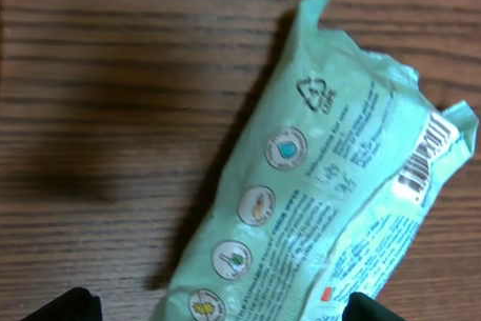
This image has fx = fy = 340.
1. If the green packet at (351, 151) gets towed away from the middle of the image, which side goes last, left or right?
A) right B) left
B
2. Of the two ends of the x-interval covering the barcode at (440, 134) and the green packet at (351, 151), which, left or right, is set by the green packet at (351, 151)?
A) left B) right
A
3. As the camera sees it, are both 'the gripper isn't right of the barcode at (440, 134)' and 'the barcode at (440, 134) isn't left of the gripper' true?
A) yes B) no
A
